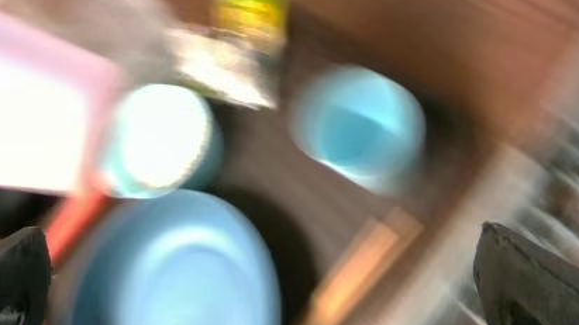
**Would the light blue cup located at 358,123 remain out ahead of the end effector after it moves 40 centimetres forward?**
no

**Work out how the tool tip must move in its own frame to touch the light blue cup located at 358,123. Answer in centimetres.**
7.0 to the right, 9.2 down, 24.0 forward

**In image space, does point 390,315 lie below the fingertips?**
yes

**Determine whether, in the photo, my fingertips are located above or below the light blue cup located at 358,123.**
below

